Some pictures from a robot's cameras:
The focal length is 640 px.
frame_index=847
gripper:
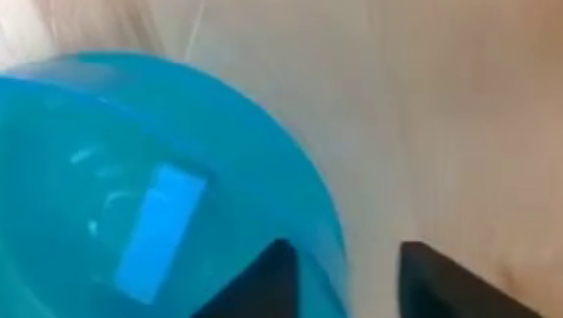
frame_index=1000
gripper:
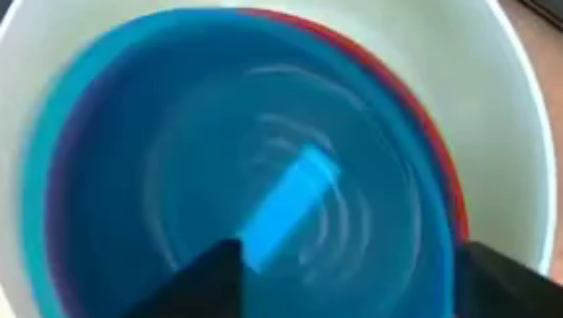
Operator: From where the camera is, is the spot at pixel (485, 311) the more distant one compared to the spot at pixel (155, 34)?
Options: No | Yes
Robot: No
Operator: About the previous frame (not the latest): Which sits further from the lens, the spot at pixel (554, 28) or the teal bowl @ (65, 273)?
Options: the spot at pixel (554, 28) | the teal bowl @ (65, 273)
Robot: the teal bowl @ (65, 273)
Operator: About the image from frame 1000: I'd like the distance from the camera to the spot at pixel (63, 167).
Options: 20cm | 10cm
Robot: 20cm
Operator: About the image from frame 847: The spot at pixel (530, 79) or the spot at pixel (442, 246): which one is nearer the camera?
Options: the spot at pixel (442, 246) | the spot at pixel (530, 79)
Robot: the spot at pixel (530, 79)
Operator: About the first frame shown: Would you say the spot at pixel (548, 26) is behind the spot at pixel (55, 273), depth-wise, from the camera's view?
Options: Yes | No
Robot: No
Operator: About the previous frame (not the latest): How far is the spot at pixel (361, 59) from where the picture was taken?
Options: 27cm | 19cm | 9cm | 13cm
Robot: 13cm
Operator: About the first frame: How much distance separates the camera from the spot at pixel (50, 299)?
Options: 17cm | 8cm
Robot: 17cm
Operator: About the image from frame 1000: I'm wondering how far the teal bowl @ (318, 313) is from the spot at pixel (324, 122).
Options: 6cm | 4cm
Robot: 6cm
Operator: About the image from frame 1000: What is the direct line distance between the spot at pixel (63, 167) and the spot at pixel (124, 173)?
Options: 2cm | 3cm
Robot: 2cm
